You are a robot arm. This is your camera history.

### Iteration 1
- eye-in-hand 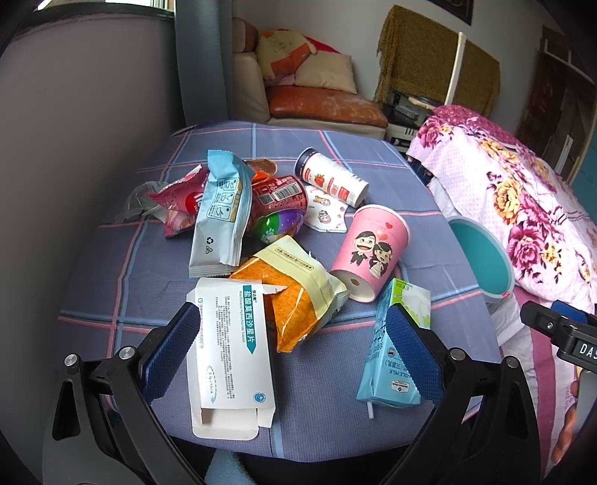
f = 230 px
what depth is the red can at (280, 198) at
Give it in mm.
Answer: Approximately 264 mm.
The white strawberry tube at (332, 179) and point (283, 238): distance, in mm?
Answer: About 138 mm apart.
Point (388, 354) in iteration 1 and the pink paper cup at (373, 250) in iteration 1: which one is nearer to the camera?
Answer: Point (388, 354) in iteration 1 is closest.

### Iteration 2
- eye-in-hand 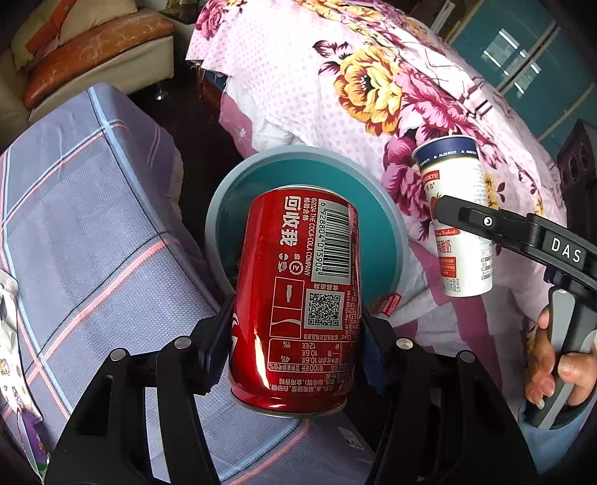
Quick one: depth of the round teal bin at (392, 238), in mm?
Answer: The depth is 275 mm.

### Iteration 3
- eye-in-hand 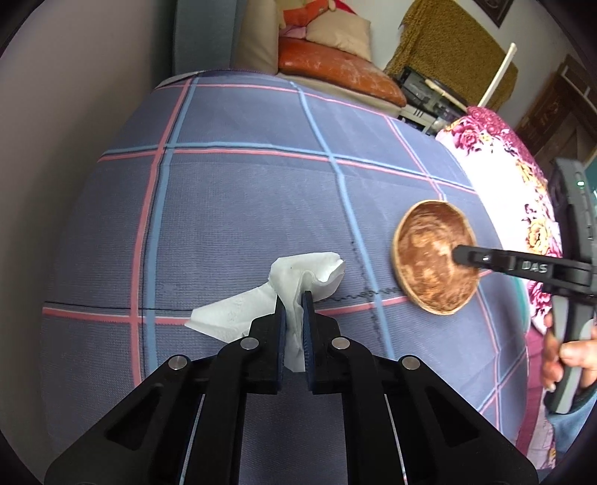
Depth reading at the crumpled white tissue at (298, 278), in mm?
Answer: 127 mm.
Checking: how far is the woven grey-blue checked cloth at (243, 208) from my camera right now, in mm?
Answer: 173 mm from the camera.
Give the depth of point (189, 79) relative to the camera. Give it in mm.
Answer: I'd estimate 262 mm.
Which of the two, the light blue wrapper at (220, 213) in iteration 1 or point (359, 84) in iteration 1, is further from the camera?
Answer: Point (359, 84) in iteration 1 lies farther out.

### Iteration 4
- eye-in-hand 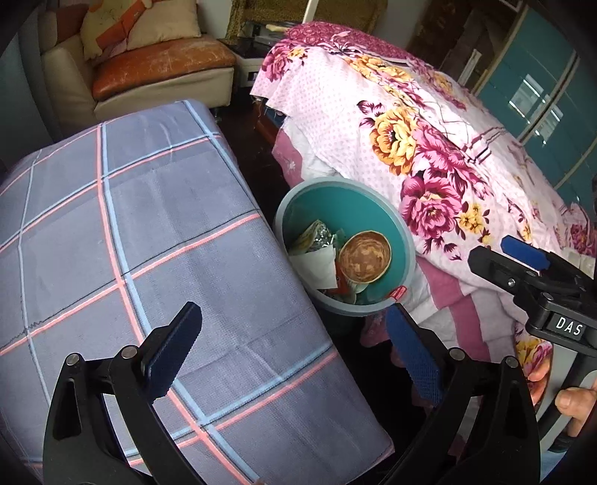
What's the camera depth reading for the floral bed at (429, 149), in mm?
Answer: 315 mm.
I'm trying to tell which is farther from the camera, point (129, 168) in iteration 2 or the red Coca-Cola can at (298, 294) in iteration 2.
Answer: Point (129, 168) in iteration 2, it's more distant.
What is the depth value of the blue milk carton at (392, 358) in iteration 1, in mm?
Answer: The depth is 161 mm.
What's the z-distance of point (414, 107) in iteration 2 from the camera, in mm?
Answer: I'd estimate 206 mm.
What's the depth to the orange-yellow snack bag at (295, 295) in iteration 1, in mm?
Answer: 188 mm from the camera.
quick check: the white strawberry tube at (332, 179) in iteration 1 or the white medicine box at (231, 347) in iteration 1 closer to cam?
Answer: Looks like the white medicine box.
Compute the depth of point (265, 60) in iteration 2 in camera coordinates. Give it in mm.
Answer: The camera is 286 mm from point (265, 60) in iteration 2.
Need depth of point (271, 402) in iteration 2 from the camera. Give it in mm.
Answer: Somewhere near 72 mm.
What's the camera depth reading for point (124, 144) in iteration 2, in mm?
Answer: 156 mm or so.
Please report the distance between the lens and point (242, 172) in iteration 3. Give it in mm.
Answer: Roughly 191 mm from the viewpoint.
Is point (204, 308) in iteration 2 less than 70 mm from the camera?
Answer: No.
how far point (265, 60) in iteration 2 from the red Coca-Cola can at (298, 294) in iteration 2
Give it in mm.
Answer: Somewhere around 377 mm.
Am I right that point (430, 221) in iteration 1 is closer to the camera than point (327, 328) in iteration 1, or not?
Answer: No.
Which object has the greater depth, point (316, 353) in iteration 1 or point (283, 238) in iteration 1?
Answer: I think point (283, 238) in iteration 1.
